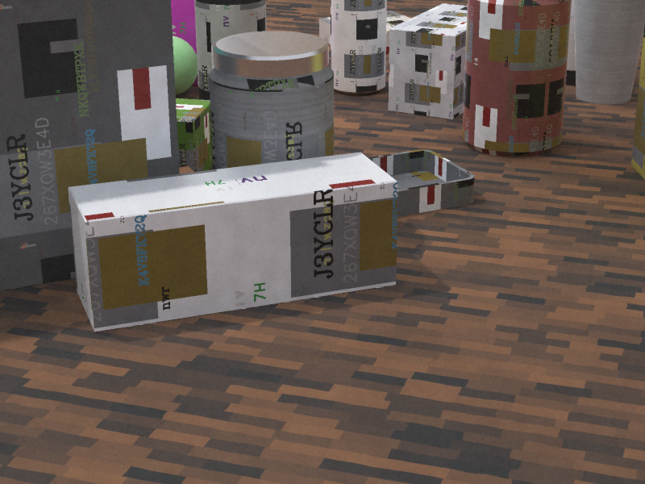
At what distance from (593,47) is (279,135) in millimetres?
461

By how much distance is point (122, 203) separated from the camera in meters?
0.723

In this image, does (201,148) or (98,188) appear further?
(201,148)

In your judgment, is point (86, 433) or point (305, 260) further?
point (305, 260)

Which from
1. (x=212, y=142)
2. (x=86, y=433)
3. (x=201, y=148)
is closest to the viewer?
(x=86, y=433)

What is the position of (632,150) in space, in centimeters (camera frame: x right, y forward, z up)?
(25.7, 103.2, 7.6)

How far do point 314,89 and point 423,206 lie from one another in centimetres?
15.5

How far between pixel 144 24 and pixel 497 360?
0.293 metres

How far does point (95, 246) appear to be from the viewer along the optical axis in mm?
705

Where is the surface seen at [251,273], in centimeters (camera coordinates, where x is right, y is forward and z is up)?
(-4.3, 74.5, -1.9)

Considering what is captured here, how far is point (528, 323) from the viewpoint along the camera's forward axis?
0.733 m

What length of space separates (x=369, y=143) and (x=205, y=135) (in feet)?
0.500

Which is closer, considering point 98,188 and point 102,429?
point 102,429

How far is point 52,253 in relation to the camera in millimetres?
783

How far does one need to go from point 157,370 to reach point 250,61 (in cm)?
21.0

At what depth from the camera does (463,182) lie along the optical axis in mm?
908

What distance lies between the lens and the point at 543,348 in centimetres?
70.4

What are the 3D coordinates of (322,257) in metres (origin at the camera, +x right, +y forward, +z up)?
(0.000, 0.758, -0.010)

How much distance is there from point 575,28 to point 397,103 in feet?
0.598

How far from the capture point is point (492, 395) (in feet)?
2.146

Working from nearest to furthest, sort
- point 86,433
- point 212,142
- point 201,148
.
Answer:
point 86,433 → point 212,142 → point 201,148

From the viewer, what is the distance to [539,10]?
0.967 m

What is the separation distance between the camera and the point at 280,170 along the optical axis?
77.6cm
